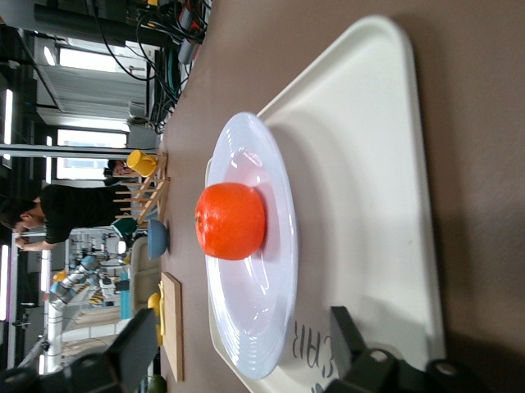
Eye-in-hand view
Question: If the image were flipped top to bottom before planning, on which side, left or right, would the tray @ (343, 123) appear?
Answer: right

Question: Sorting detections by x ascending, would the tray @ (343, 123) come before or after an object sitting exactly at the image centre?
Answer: after

